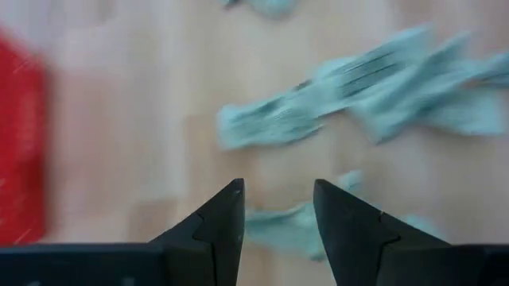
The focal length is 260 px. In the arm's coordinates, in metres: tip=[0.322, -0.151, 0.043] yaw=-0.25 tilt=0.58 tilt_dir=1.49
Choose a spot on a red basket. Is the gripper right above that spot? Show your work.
Red basket: pixel (21, 78)
Where the gripper would land: (282, 193)
Gap right in the picture ≈ -0.164 m
Gap up in the picture ≈ 0.074 m
Picture right, in the arm's axes = (cos(yaw), sin(yaw)) = (cos(-0.25), sin(-0.25)) = (0.969, -0.247)
Picture up, in the arm's axes = (-sin(yaw), cos(yaw)) = (0.247, 0.969)
Move = gap right × picture right + gap up × picture up = -0.164 × (0.969, -0.247) + 0.074 × (0.247, 0.969) = (-0.141, 0.112) m
New position = tip + move = (0.322, -0.151) + (-0.141, 0.112) = (0.181, -0.039) m
Length of the move = √((-0.141)² + 0.112²) = 0.180 m
Lined up (within 0.02 m)? 0.180 ≥ 0.02, so no
